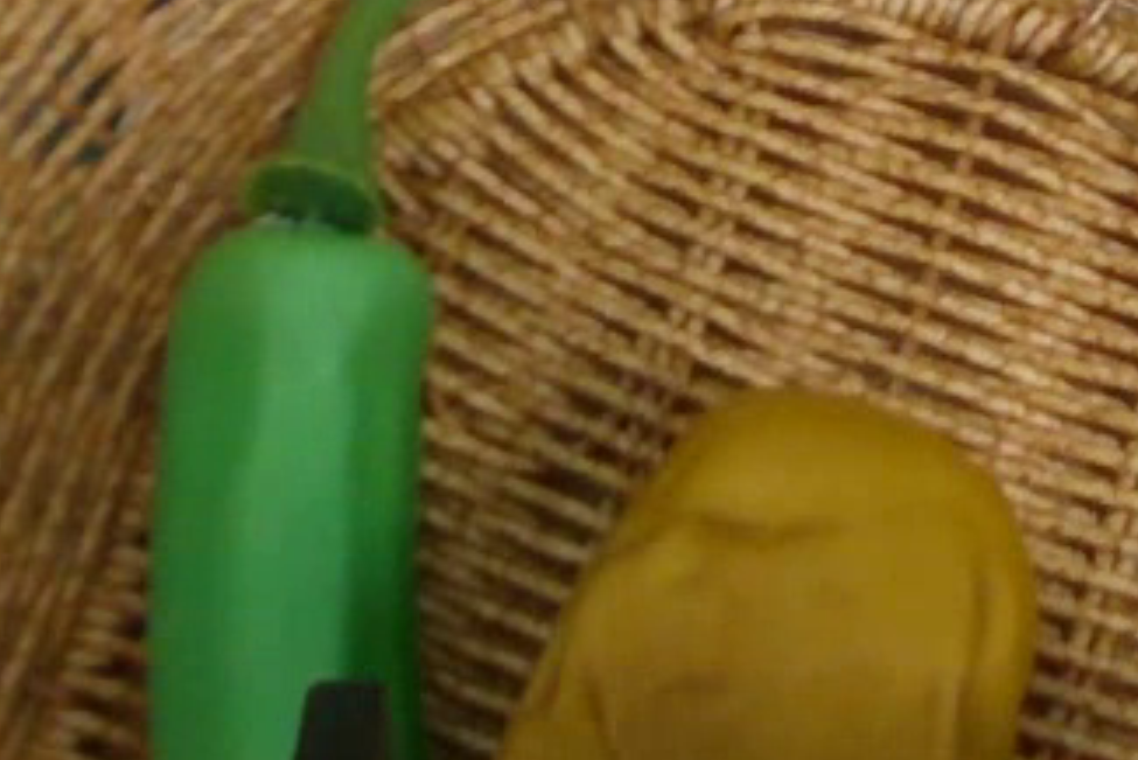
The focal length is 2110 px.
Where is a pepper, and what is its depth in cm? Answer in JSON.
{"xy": [281, 593], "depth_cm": 22.5}
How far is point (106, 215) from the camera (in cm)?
24.6
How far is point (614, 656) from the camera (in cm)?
20.3
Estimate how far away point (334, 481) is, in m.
0.227
